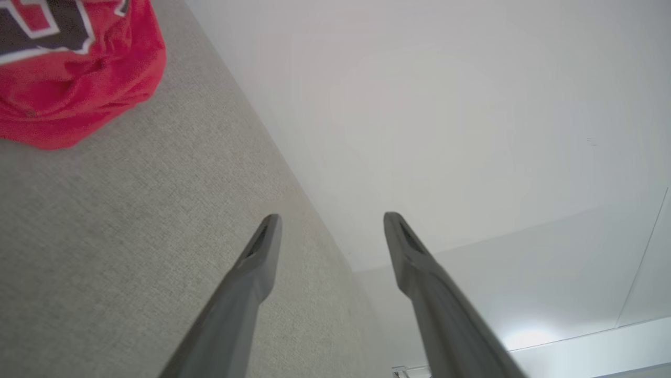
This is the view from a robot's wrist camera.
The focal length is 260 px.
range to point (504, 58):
41.3 centimetres
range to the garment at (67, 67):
12.7 centimetres
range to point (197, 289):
19.2 centimetres
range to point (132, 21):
17.9 centimetres
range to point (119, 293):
14.7 centimetres
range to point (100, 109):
15.1 centimetres
